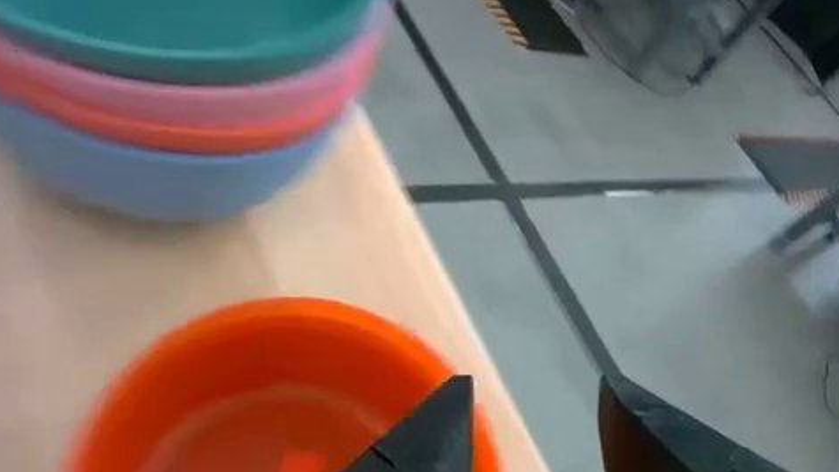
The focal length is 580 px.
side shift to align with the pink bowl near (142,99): Left: 112 millimetres.
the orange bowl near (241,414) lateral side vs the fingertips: Left.
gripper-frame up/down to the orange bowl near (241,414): Down: 46 millimetres.
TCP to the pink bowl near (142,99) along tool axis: 79 millimetres.
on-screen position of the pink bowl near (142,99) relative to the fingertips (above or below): Above.
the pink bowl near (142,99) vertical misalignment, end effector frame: Up: 54 millimetres.
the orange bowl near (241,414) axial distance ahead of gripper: 75 millimetres.
